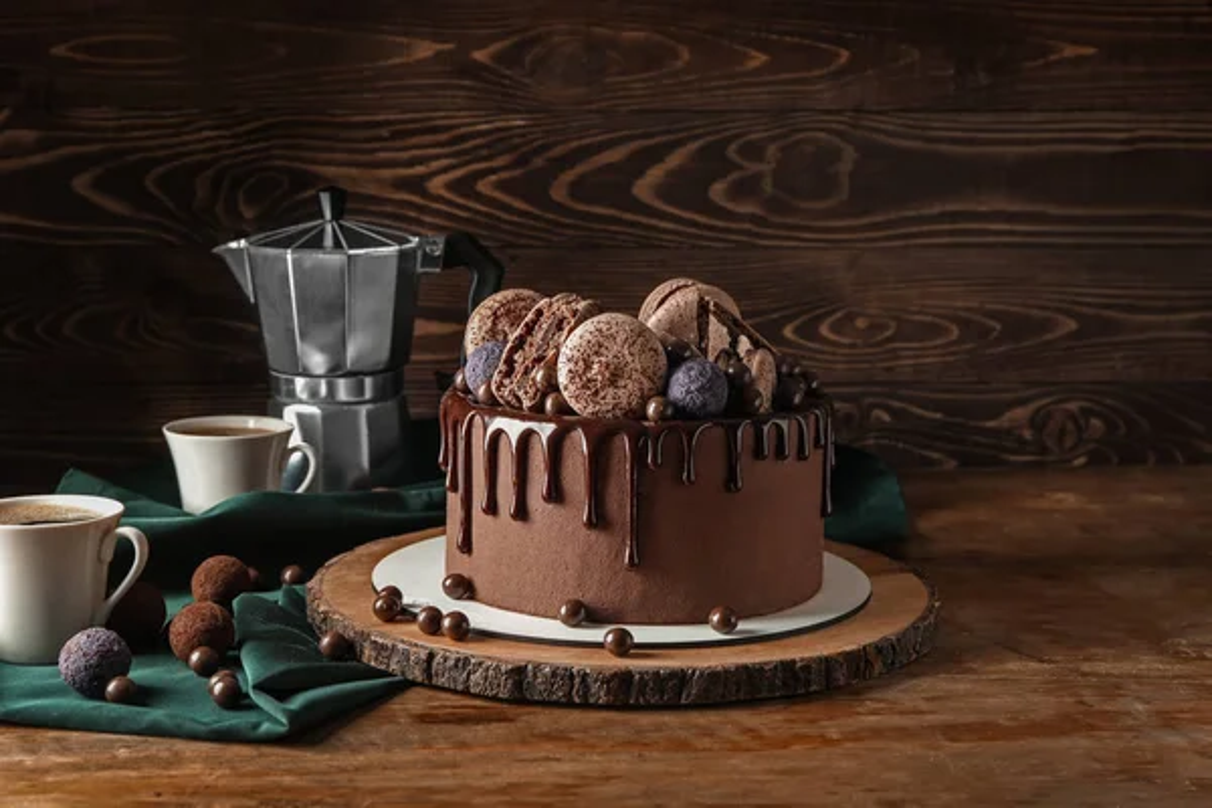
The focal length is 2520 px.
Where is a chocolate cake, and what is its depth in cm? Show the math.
Position in the image: (643, 469)
Edge pixels: (449, 489), (829, 453)
Span in the image = √((829 - 449)² + (489 - 453)²) = 382 px
True span ≈ 16.0 cm
Depth = focal length · true span / span in the image = 2520 · 16.0 / 382 = 105.5 cm
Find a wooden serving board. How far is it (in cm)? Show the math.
Position in the image: (641, 669)
Edge pixels: (314, 621), (926, 651)
Span in the image = √((926 - 314)² + (651 - 621)²) = 613 px
True span ≈ 24.6 cm
Depth = focal length · true span / span in the image = 2520 · 24.6 / 613 = 101.1 cm
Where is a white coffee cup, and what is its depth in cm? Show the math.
Position in the image: (233, 457)
Edge pixels: (172, 461), (314, 451)
Span in the image = √((314 - 172)² + (461 - 451)²) = 142 px
True span ≈ 7.0 cm
Depth = focal length · true span / span in the image = 2520 · 7.0 / 142 = 124.2 cm
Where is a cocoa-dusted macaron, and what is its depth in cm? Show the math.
Position in the image: (538, 348)
Edge pixels: (501, 402), (574, 295)
Span in the image = √((574 - 501)² + (402 - 295)²) = 130 px
True span ≈ 5.6 cm
Depth = focal length · true span / span in the image = 2520 · 5.6 / 130 = 108.6 cm
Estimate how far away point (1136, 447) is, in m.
1.540
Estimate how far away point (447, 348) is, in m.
1.476
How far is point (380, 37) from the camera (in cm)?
143.7
